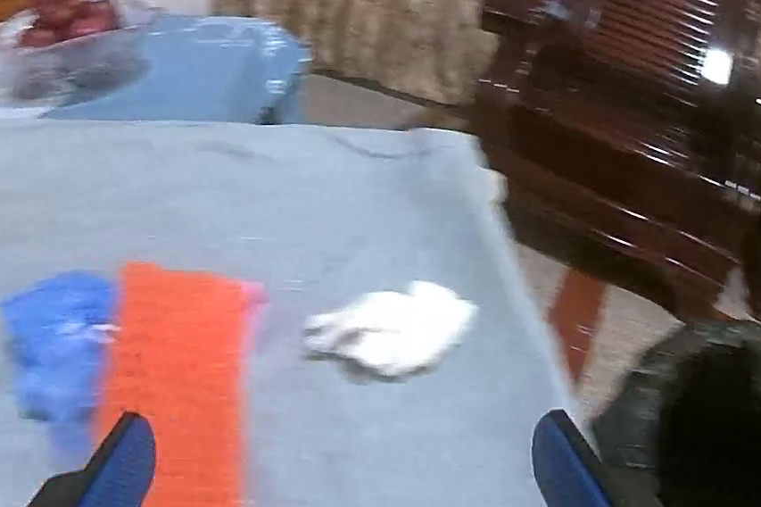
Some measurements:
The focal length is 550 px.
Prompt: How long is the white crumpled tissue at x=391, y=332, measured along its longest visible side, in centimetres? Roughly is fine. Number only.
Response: 10

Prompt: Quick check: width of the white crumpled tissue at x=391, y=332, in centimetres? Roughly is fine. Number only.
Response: 5

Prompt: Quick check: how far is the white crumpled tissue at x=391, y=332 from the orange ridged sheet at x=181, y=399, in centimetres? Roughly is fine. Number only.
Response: 12

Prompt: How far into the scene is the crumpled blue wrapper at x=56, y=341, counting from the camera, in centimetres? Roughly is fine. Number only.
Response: 24

